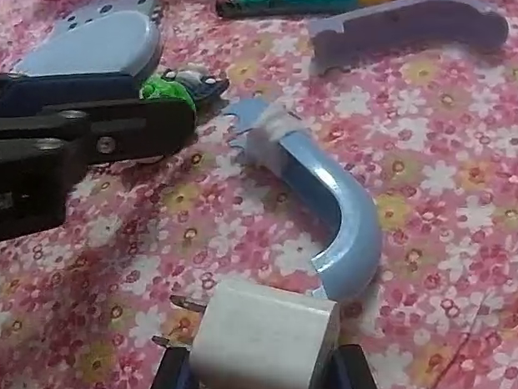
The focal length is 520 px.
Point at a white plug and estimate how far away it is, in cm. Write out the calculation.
Location: (264, 345)
Opposite edges: (200, 326), (328, 361)
Apparent size = sqrt((328 - 200)^2 + (361 - 326)^2) = 133 px
Actual size: about 2.9 cm
Depth = focal length * actual size / apparent size = 520 * 2.9 / 133 = 11.3 cm
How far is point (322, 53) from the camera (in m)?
0.18
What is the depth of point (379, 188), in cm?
15.2
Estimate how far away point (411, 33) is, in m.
0.18
